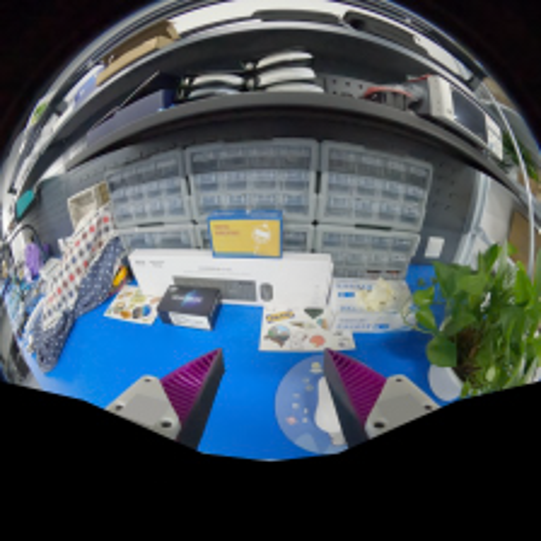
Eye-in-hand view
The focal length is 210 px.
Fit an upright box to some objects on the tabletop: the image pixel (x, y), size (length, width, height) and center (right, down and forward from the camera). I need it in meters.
1. small black box: [194, 307]; [0.151, 0.088, 0.054]; [-0.193, 0.096, 0.481] m

